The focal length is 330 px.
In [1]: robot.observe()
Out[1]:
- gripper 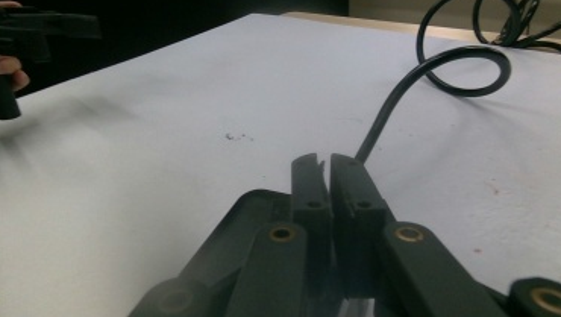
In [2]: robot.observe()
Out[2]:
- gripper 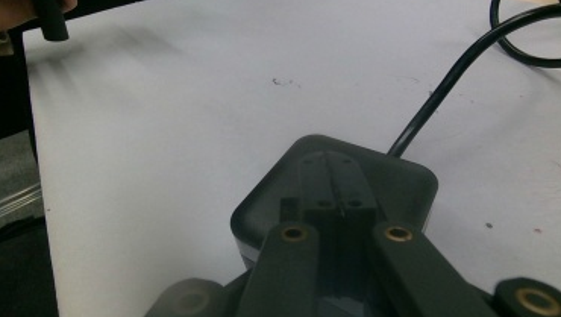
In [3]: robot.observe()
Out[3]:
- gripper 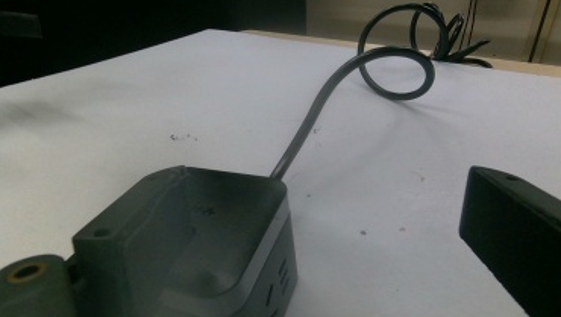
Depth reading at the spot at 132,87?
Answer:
~17.3 inches
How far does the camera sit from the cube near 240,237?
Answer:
~4.5 inches
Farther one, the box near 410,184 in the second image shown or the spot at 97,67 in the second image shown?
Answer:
The spot at 97,67 in the second image shown
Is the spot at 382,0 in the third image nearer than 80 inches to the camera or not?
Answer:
Yes
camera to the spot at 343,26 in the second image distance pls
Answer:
~14.4 inches
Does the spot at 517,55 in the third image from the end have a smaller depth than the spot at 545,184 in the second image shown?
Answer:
No
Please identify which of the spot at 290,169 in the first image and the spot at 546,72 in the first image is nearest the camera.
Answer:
The spot at 290,169 in the first image
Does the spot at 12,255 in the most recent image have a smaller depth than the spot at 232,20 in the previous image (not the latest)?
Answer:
Yes
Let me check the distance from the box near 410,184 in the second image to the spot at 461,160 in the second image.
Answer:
~4.2 inches
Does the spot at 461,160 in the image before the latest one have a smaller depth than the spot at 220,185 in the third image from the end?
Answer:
Yes
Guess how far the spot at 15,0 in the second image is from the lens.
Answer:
~13.3 inches
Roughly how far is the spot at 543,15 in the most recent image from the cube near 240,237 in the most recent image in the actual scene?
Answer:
~61.2 inches
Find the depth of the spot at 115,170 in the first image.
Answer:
~11.6 inches
